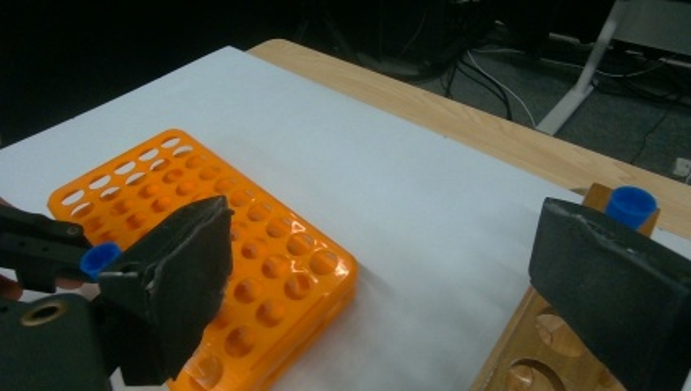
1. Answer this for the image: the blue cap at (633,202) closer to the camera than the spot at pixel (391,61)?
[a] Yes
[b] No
[a]
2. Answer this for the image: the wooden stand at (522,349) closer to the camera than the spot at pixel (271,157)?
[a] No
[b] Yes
[b]
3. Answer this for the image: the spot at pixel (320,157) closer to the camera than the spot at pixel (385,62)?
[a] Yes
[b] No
[a]
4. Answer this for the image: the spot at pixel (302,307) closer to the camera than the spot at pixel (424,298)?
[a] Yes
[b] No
[a]
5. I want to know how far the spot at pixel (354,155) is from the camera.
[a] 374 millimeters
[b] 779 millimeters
[a]
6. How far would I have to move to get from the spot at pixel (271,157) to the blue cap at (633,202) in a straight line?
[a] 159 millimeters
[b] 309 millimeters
[b]
